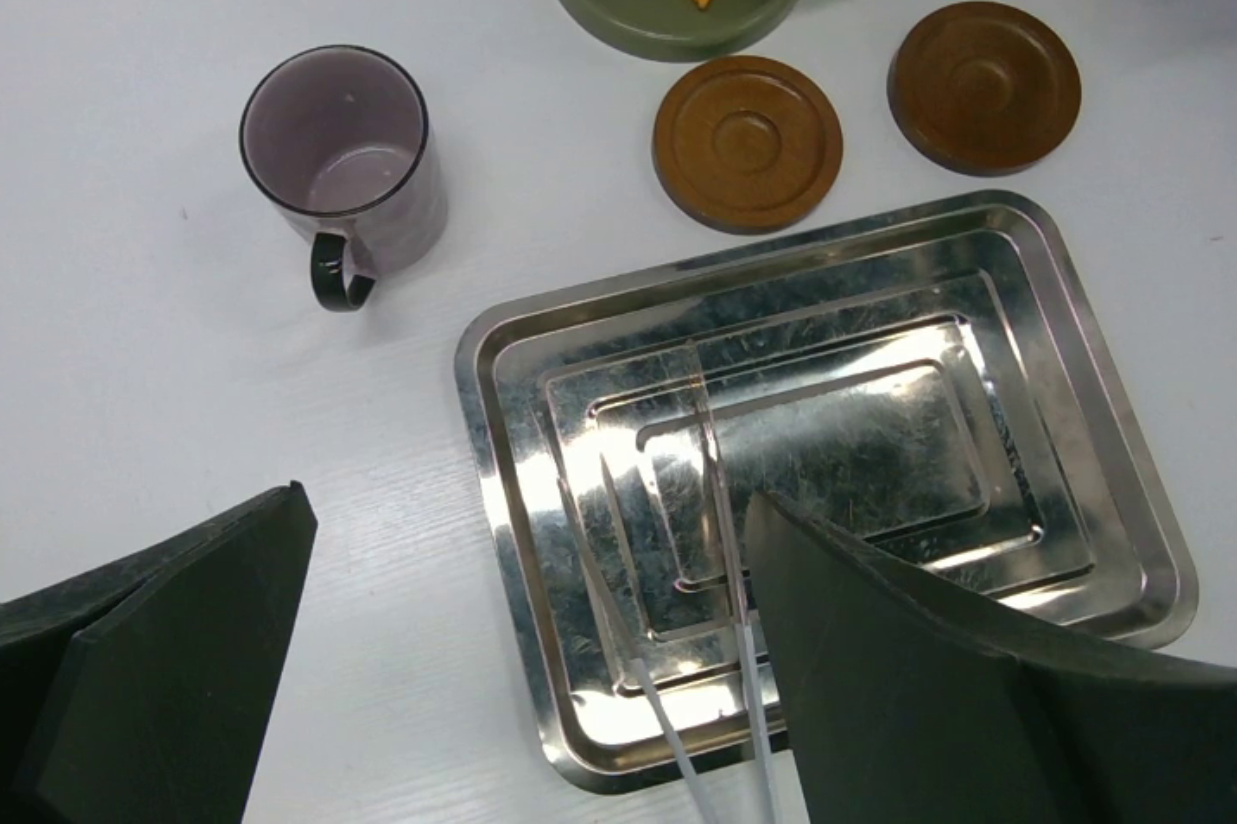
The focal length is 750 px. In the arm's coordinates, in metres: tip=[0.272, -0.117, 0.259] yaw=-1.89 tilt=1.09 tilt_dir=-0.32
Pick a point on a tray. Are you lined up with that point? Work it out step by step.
Tray: pixel (892, 339)
Where the gripper would land if lowered vertically: (551, 546)
Offset right in the image ~ 0.188 m
Offset up in the image ~ 0.114 m
Image right, in the arm's axes = (cos(yaw), sin(yaw)) = (cos(-1.89), sin(-1.89)) = (-0.314, -0.949)
Image up, in the arm's axes = (-sin(yaw), cos(yaw)) = (0.949, -0.314)
Move = offset right * image right + offset up * image up = 0.188 * (-0.314, -0.949) + 0.114 * (0.949, -0.314) = (0.049, -0.214) m
Goal = tip + move = (0.272, -0.117) + (0.049, -0.214) = (0.321, -0.331) m
Length of the move = sqrt(0.049**2 + (-0.214)**2) = 0.220 m
Lined up (within 0.02 m)? 0.220 >= 0.02, so no
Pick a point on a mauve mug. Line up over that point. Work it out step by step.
Mauve mug: pixel (337, 151)
Where the gripper would land if lowered vertically: (551, 546)
Offset right in the image ~ -0.119 m
Offset up in the image ~ 0.214 m
Image right, in the arm's axes = (cos(yaw), sin(yaw)) = (cos(-1.89), sin(-1.89)) = (-0.314, -0.949)
Image up, in the arm's axes = (-sin(yaw), cos(yaw)) = (0.949, -0.314)
Move = offset right * image right + offset up * image up = -0.119 * (-0.314, -0.949) + 0.214 * (0.949, -0.314) = (0.240, 0.046) m
Goal = tip + move = (0.272, -0.117) + (0.240, 0.046) = (0.512, -0.071) m
Length of the move = sqrt(0.240**2 + 0.046**2) = 0.244 m
Lined up to begin with (within 0.02 m)? 0.244 >= 0.02, so no
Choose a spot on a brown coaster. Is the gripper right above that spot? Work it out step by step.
Brown coaster: pixel (745, 140)
Where the gripper would land if lowered vertically: (551, 546)
Offset right in the image ~ 0.110 m
Offset up in the image ~ 0.231 m
Image right, in the arm's axes = (cos(yaw), sin(yaw)) = (cos(-1.89), sin(-1.89)) = (-0.314, -0.949)
Image up, in the arm's axes = (-sin(yaw), cos(yaw)) = (0.949, -0.314)
Move = offset right * image right + offset up * image up = 0.110 * (-0.314, -0.949) + 0.231 * (0.949, -0.314) = (0.185, -0.177) m
Goal = tip + move = (0.272, -0.117) + (0.185, -0.177) = (0.457, -0.294) m
Length of the move = sqrt(0.185**2 + (-0.177)**2) = 0.256 m
Lined up (within 0.02 m)? 0.256 >= 0.02, so no
